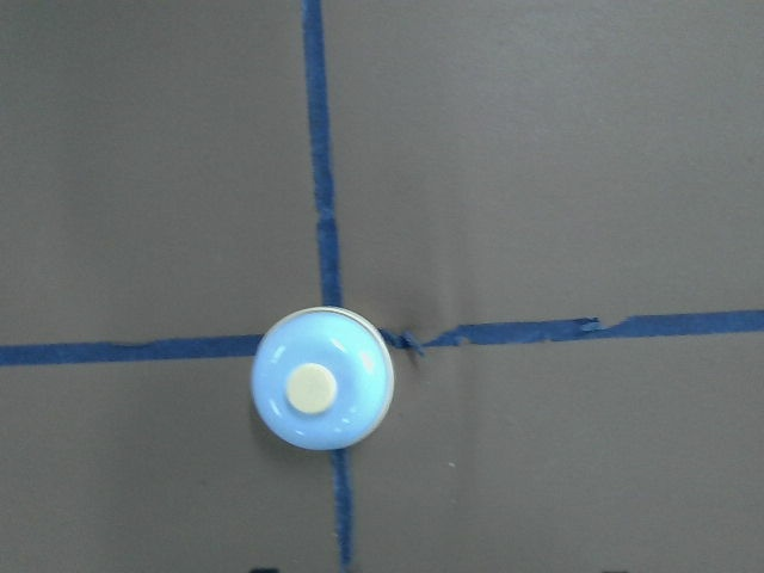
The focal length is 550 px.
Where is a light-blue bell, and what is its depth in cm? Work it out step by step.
Position in the image: (322, 369)
Opposite edges: (322, 307), (322, 449)
Apparent span = 449 - 307 = 142 px
Real span ≈ 6.1 cm
Distance from the camera = focal length × real span / apparent span = 550 × 6.1 / 142 = 23.6 cm
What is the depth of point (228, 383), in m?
0.267
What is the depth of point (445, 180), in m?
0.266
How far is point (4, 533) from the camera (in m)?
0.269
